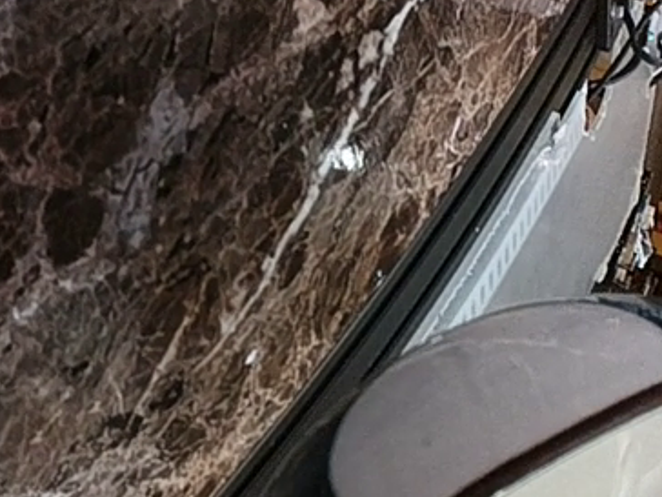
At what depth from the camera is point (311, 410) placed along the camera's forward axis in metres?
0.247

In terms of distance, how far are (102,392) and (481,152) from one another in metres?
0.211

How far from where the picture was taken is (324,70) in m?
0.174

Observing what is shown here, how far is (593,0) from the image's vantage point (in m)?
0.386

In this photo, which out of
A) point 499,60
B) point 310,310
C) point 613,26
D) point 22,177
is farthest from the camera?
point 613,26

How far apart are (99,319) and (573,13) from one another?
34.3cm

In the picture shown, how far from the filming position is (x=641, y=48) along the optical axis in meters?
0.479

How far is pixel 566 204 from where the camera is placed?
473 millimetres

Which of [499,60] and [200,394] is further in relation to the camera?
[499,60]

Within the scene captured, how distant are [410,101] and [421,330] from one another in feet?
0.416

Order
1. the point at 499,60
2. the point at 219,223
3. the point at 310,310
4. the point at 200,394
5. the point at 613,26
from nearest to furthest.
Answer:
the point at 219,223
the point at 200,394
the point at 310,310
the point at 499,60
the point at 613,26

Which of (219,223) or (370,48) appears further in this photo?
(370,48)

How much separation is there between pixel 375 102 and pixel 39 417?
0.459 feet

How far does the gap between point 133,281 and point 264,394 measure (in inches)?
3.31

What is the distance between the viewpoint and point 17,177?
108mm

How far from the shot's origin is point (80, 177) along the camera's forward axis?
121mm

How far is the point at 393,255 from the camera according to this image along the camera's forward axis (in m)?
0.253

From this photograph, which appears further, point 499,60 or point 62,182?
point 499,60

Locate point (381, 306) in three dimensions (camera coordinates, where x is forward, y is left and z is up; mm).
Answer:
(262, -21, -24)

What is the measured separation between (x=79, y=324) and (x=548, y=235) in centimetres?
39.4

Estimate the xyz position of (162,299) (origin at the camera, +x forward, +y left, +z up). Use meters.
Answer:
(0.154, 0.043, -0.013)

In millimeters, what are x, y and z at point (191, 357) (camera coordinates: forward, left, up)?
(172, 39, -31)

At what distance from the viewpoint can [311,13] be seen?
0.161 meters
